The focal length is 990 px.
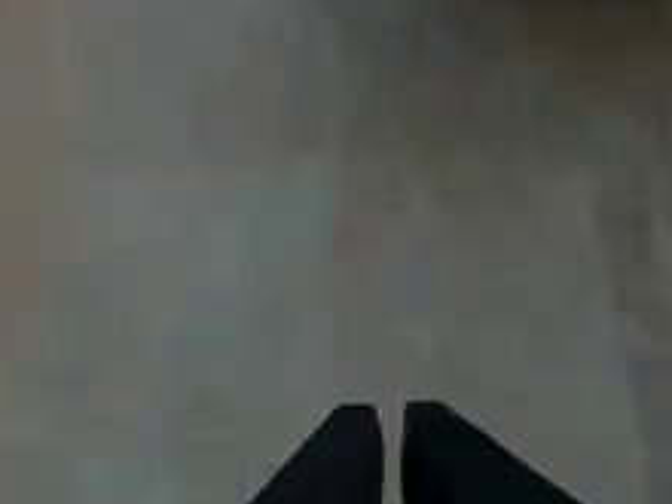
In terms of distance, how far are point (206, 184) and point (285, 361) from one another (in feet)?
0.11

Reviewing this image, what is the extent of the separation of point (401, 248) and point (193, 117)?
1.74 inches

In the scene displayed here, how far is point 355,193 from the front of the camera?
16.9cm

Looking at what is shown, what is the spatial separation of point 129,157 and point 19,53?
0.03m

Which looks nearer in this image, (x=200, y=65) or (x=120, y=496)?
(x=120, y=496)

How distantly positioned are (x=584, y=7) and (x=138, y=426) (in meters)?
0.11

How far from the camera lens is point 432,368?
15.7 centimetres

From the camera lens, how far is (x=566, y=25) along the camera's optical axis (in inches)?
7.15

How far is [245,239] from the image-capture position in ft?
0.55

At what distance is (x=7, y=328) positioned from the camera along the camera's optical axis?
0.16m

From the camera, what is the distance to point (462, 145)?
0.17m

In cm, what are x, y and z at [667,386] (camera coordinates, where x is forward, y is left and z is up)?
(15.5, -5.1, -2.1)

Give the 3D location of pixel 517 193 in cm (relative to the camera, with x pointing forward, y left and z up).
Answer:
(16.9, -3.0, 1.0)

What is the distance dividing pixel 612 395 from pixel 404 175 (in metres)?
0.05

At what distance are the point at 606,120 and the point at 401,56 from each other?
3.7cm

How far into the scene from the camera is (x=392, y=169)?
0.561ft

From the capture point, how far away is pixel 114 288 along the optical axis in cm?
16.4

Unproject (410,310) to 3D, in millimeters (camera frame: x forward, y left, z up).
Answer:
(161, -12, -9)

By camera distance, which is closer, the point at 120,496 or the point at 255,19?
the point at 120,496

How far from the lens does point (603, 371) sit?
15.7 centimetres
